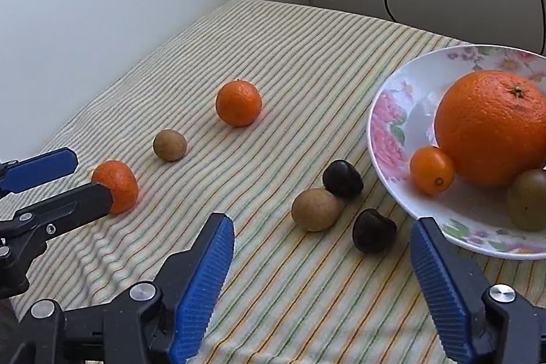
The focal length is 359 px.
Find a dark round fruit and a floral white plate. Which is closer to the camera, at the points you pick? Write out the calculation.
Dark round fruit: pixel (373, 231), depth ≈ 18.1 cm
Floral white plate: pixel (395, 119), depth ≈ 22.5 cm
Depths: 18.1 < 22.5
Answer: dark round fruit
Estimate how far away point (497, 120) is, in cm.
16.5
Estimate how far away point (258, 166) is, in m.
0.251
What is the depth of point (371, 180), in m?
0.225
